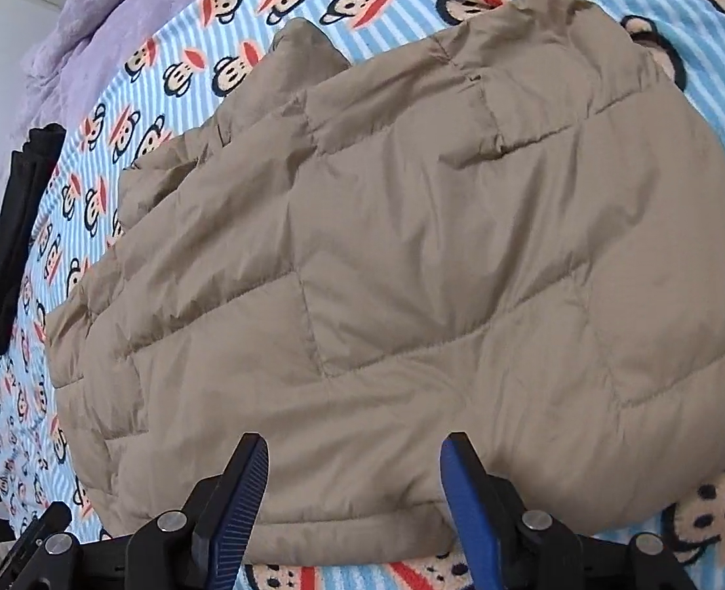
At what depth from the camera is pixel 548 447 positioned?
124 millimetres

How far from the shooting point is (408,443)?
153mm

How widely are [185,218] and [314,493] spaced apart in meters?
0.167

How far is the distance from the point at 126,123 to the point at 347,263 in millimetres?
467

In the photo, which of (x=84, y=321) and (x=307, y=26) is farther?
(x=84, y=321)

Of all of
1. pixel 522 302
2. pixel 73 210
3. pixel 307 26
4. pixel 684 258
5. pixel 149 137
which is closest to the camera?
pixel 684 258

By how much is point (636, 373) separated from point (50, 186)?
2.662 ft

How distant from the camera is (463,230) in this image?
15.4cm

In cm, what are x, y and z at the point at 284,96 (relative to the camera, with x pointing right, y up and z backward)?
(-4.6, 12.1, -21.9)

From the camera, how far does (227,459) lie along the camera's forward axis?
184 millimetres

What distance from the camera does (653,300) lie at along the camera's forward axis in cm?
11.3

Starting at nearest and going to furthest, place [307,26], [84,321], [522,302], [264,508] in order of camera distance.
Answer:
[522,302], [264,508], [307,26], [84,321]

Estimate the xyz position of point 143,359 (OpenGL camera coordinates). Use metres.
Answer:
(-0.138, -0.038, -0.225)

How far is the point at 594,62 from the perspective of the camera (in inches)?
5.52

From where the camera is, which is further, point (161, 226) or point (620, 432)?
point (161, 226)

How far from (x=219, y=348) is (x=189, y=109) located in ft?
1.017

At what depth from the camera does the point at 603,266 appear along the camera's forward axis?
4.99 inches

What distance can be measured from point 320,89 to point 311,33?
6.5 centimetres

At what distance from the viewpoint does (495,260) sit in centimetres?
14.8

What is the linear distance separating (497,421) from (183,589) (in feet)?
0.393

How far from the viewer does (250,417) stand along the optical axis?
182 millimetres

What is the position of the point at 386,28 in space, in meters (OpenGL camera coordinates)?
(0.020, 0.213, -0.271)

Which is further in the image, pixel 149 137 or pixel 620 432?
pixel 149 137
